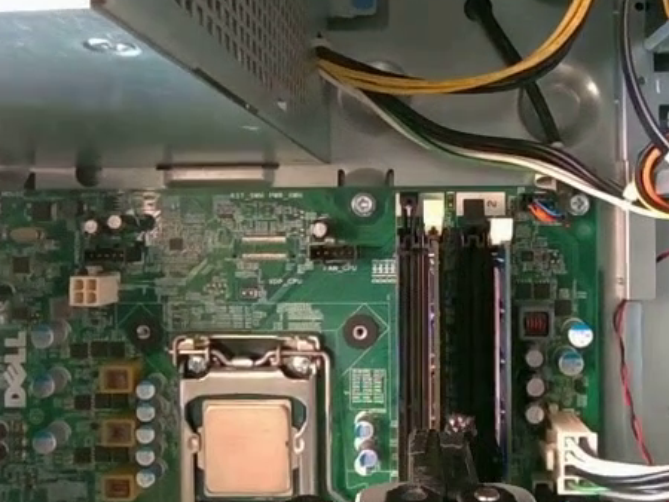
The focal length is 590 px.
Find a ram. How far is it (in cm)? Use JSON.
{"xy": [433, 334], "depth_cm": 18.2}
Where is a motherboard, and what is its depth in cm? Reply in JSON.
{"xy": [272, 282], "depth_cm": 20.1}
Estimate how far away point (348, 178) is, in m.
0.209
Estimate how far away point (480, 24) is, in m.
0.210
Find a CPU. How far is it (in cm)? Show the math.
Location: (244, 449)
Opposite edges: (247, 400), (247, 496)
Span in pixels = 496 - 400 = 96 px
Actual span ~ 3.2 cm
Depth = focal length * actual span / span in pixels = 590 * 3.2 / 96 = 19.7 cm
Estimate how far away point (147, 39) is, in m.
0.072
